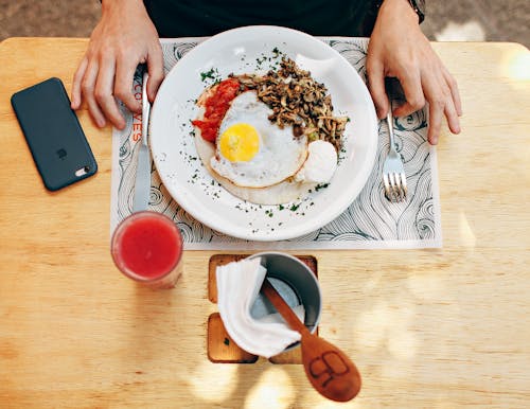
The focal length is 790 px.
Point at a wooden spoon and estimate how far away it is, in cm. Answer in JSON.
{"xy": [319, 356], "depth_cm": 84.1}
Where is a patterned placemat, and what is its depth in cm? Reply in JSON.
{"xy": [339, 231], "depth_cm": 100.6}
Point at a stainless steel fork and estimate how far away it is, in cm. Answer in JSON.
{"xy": [393, 167], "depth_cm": 102.2}
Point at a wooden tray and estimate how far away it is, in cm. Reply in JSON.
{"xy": [217, 329], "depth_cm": 97.2}
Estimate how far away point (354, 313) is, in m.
0.981
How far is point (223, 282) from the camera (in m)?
0.873
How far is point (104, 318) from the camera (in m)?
0.979
